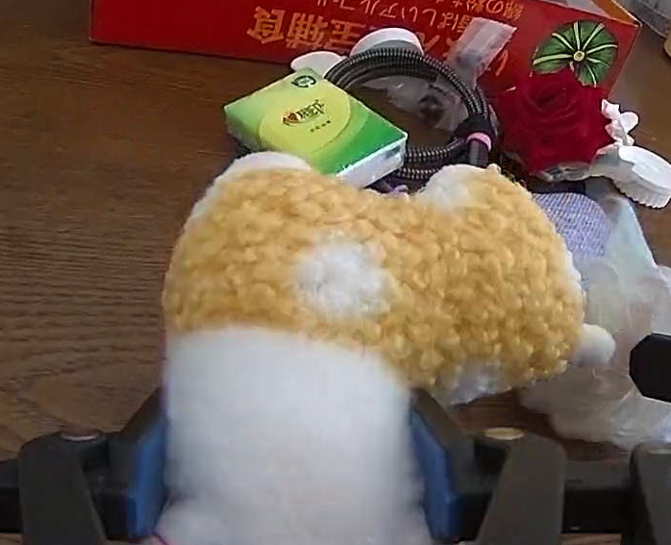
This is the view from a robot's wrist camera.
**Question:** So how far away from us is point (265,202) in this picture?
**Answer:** Roughly 14.3 cm.

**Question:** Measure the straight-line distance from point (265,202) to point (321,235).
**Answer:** Roughly 1.4 cm.

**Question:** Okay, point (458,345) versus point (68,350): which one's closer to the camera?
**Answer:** Point (458,345).

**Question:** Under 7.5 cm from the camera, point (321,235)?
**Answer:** No.

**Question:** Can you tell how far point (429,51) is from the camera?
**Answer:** Roughly 39.3 cm.

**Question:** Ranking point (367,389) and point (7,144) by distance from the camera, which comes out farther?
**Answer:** Point (7,144).

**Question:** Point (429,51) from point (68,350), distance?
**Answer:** Roughly 27.4 cm.

